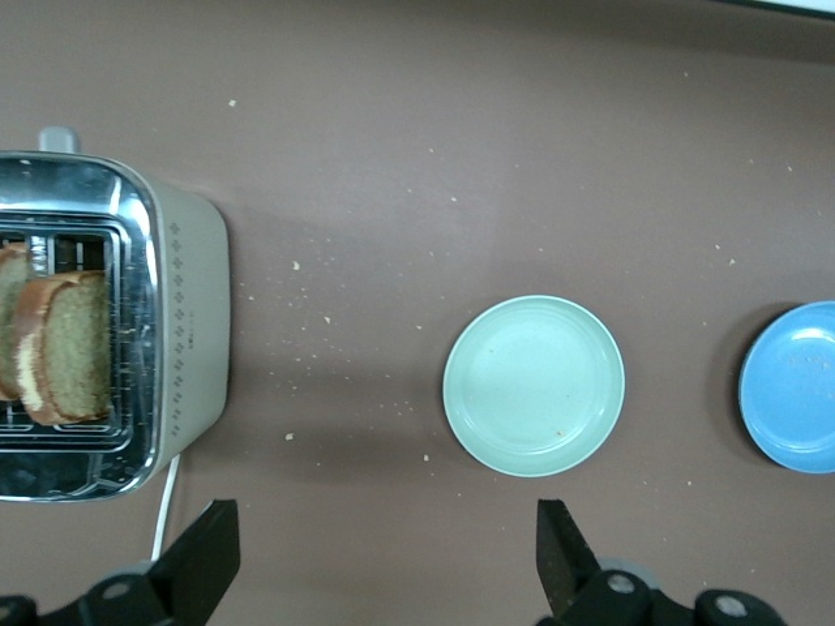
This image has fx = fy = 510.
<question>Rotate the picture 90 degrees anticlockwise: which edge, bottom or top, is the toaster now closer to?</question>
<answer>bottom</answer>
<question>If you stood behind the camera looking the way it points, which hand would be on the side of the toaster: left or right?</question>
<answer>left</answer>
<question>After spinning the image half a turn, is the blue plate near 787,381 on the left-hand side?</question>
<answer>yes</answer>
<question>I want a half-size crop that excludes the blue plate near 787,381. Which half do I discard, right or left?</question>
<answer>right</answer>
